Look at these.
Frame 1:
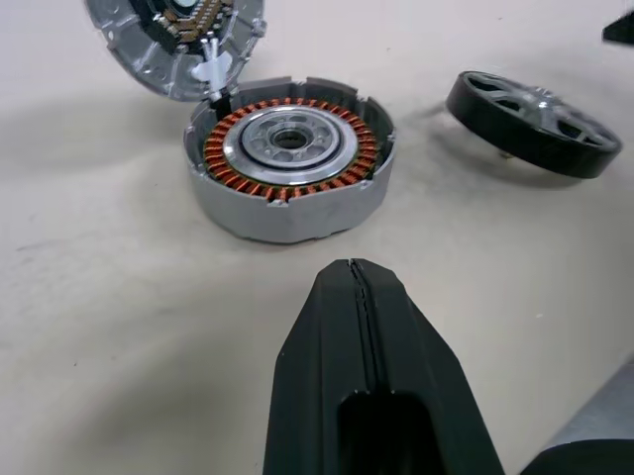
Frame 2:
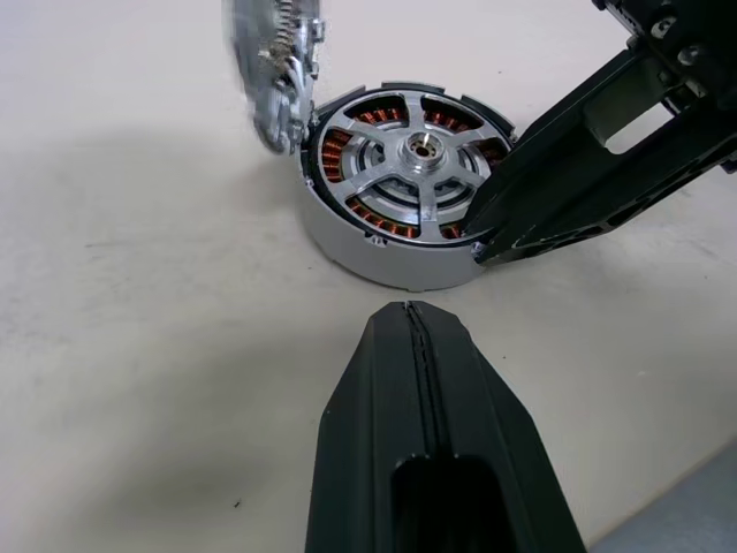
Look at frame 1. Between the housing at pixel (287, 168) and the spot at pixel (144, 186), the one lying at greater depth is the spot at pixel (144, 186).
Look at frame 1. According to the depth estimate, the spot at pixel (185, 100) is 174 millimeters from the camera.
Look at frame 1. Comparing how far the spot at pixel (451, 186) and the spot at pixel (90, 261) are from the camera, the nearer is the spot at pixel (90, 261).
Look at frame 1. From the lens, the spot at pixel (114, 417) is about 117 millimeters away.
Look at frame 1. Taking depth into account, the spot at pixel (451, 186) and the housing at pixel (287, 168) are 83 millimeters apart.
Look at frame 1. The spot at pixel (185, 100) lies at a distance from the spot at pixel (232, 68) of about 32 millimeters.
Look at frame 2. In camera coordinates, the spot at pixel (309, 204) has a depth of 165 millimeters.
